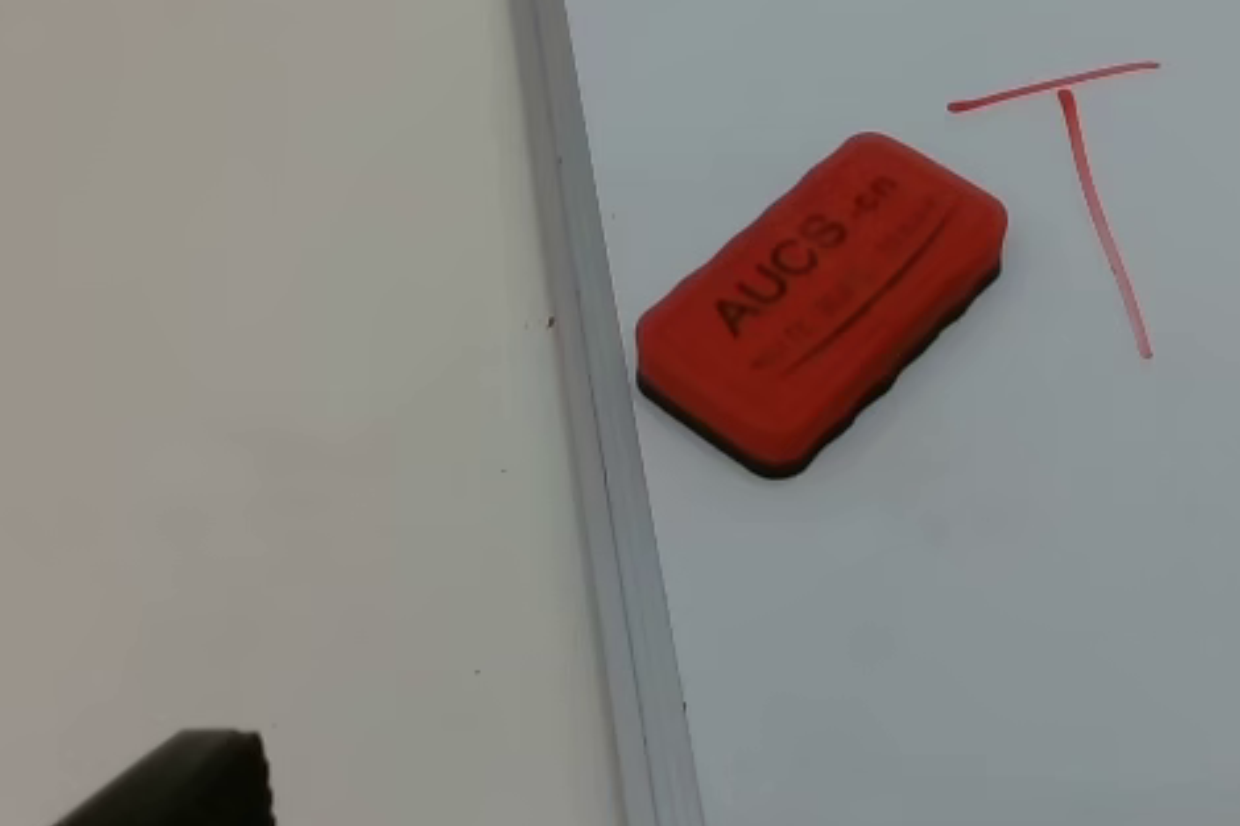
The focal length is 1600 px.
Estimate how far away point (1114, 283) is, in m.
0.469
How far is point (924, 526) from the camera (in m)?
0.415
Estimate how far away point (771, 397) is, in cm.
41.6
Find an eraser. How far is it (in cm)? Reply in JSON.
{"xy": [829, 294], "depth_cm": 43.6}
